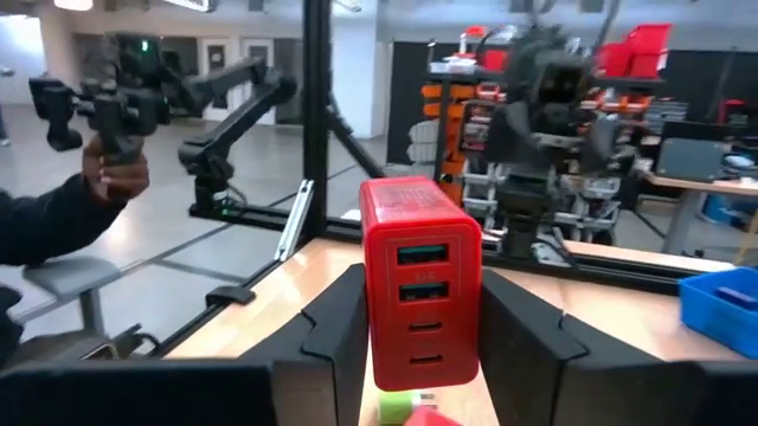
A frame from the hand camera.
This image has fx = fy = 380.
**how big is the red charger block seen at (419, 279) lengthwise**
The span of the red charger block seen at (419, 279) along its longest direction is 0.060 m.

**Is the breadth of the red charger block seen at (419, 279) smaller than 0.01 m? (yes/no)**
no

